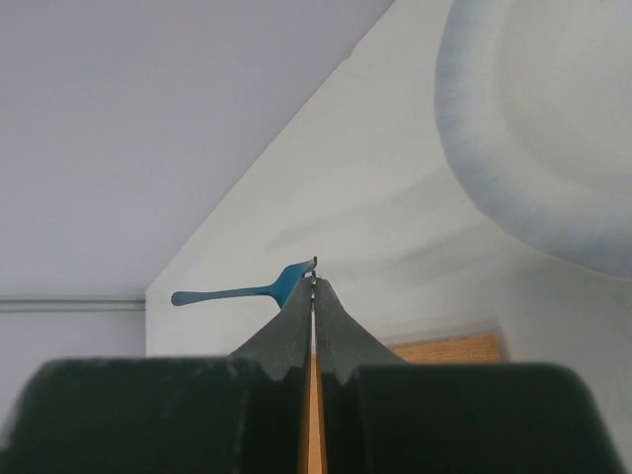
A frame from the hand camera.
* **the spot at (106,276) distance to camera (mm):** 743
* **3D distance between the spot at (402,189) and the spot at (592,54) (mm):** 130
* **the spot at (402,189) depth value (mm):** 279
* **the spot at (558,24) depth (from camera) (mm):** 186
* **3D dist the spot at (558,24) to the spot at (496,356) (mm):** 170
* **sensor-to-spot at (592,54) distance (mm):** 179
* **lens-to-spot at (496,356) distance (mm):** 204
